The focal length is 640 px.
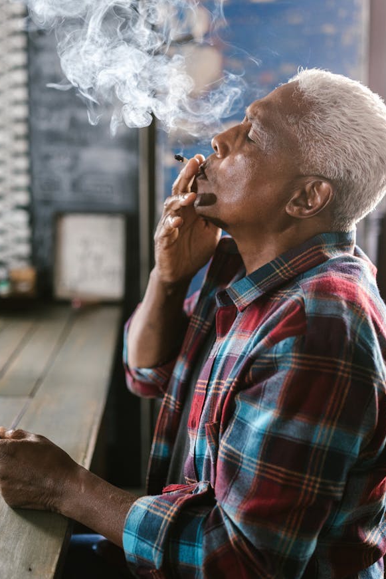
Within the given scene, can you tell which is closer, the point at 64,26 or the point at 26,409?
the point at 26,409

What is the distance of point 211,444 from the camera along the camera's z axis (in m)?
1.20

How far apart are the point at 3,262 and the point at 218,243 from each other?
1.70m

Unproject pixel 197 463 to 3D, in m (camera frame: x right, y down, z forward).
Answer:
(0.01, 0.34, 1.27)

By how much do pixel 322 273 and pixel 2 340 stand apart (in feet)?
5.32

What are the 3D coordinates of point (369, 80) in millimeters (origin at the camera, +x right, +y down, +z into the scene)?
(972, -1155, 3493)

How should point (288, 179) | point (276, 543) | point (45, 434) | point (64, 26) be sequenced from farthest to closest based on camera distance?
point (64, 26)
point (45, 434)
point (288, 179)
point (276, 543)

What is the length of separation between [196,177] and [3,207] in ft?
5.88

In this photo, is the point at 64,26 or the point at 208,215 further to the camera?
the point at 64,26

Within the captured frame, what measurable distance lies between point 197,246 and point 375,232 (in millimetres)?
2181

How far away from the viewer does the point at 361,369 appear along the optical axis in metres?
1.03

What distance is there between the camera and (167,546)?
109 cm

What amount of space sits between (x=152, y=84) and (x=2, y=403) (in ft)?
3.88

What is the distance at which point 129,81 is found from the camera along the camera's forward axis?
7.21ft

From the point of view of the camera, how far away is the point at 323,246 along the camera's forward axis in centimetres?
125

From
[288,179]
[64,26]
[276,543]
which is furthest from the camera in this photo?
[64,26]

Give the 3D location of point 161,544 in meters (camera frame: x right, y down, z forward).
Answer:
(-0.05, 0.42, 1.08)

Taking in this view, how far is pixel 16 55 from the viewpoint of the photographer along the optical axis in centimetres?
291

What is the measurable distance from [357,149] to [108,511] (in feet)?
2.70

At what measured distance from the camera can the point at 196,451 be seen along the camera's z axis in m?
1.27

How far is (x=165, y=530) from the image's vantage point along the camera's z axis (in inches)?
42.9

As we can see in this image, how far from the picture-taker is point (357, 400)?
3.36 ft
